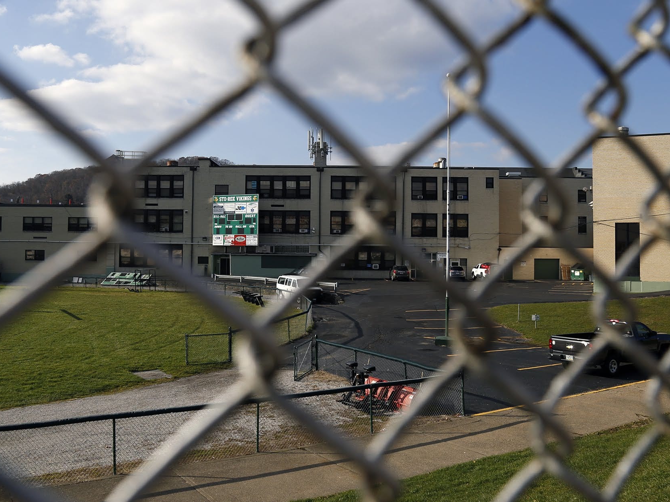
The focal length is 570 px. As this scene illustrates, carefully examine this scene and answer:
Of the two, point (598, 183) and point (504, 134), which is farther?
point (598, 183)

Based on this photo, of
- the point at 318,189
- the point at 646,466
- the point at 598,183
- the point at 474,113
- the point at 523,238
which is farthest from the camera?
the point at 318,189

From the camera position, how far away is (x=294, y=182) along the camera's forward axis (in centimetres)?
5495

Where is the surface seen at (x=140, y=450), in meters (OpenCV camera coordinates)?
(-3.50, 3.58, 10.12)

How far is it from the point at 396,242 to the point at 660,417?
35.0 inches

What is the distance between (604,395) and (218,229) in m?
43.2

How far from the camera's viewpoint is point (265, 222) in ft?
182

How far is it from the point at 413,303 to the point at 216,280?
2147cm

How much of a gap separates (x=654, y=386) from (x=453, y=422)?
11.0 m

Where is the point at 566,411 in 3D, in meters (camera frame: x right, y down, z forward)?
(4.94, 3.41, 12.16)

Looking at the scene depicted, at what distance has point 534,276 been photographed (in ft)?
179

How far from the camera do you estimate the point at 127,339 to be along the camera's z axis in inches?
967

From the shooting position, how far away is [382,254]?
54.9m

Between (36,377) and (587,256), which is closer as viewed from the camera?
(587,256)

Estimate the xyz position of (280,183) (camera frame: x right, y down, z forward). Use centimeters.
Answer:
(-533, -655, 5511)

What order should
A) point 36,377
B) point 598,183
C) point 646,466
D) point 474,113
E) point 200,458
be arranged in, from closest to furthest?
point 474,113 → point 646,466 → point 200,458 → point 36,377 → point 598,183

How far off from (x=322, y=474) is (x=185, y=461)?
2412 millimetres

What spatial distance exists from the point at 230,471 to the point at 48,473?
2912 mm

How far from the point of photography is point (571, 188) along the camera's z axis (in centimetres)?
5498

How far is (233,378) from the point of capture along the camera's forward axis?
701 inches

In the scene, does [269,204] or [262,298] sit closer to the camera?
[262,298]

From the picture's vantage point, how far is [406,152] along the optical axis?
100 centimetres

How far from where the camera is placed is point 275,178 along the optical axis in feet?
181
